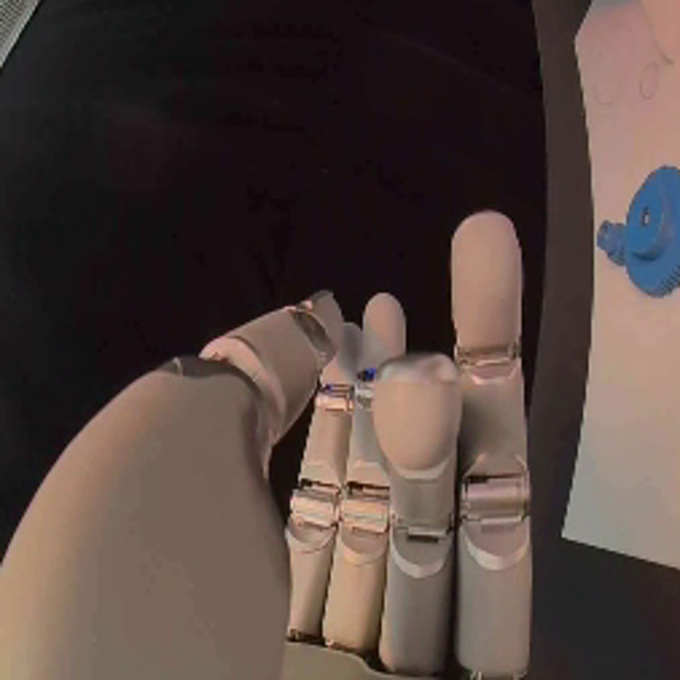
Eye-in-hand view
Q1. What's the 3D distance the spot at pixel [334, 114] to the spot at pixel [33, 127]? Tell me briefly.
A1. Around 83.6cm.

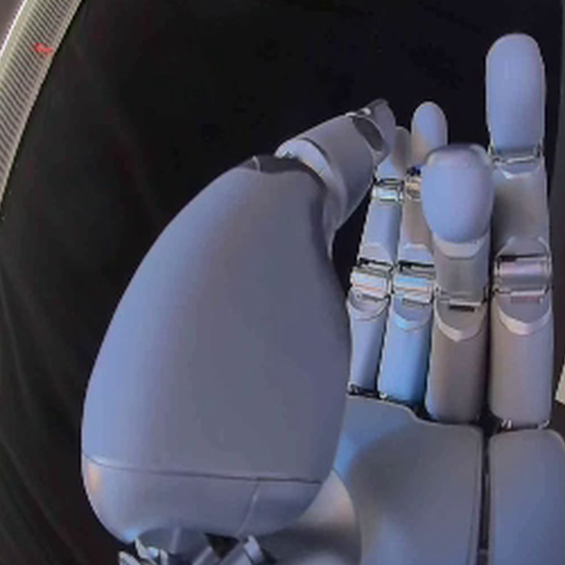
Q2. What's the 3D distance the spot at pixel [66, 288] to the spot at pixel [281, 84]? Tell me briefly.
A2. Around 79.5cm.

